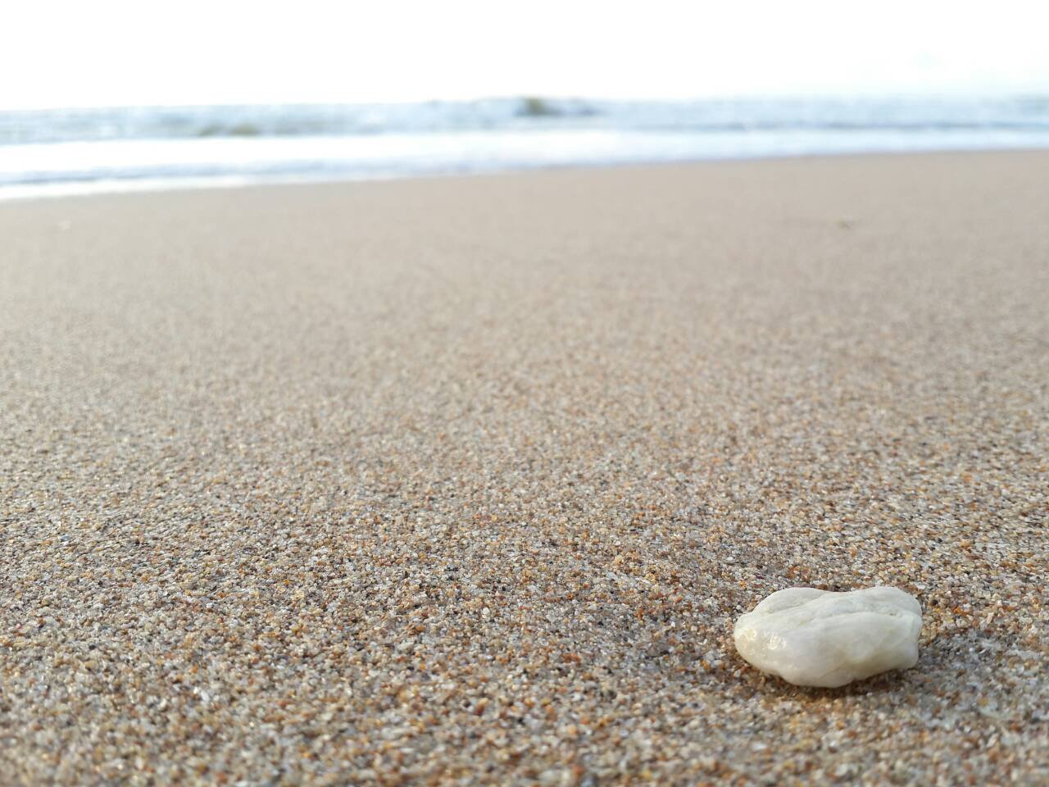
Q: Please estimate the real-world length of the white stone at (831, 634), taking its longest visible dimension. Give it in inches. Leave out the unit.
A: 1.2
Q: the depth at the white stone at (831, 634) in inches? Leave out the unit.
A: 8.4
